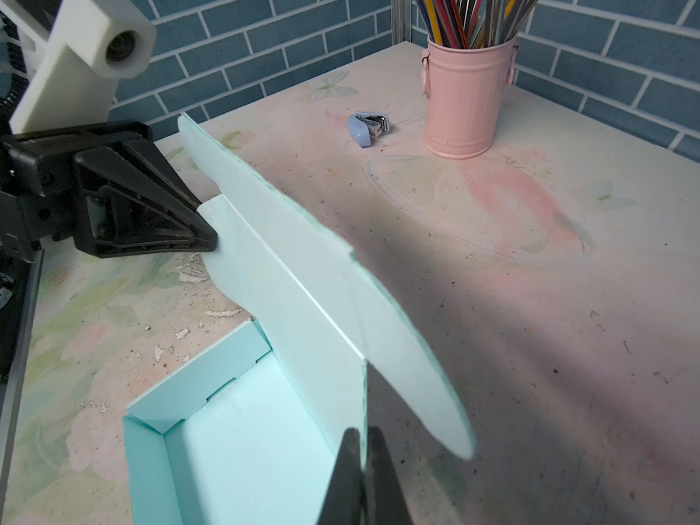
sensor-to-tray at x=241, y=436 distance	22 centimeters
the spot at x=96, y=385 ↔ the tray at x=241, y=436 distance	16 centimeters
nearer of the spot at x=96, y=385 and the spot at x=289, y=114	the spot at x=96, y=385
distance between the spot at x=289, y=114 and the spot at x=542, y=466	55 centimeters
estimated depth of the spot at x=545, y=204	32 centimeters
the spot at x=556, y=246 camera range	29 centimeters
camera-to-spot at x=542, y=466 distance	19 centimeters
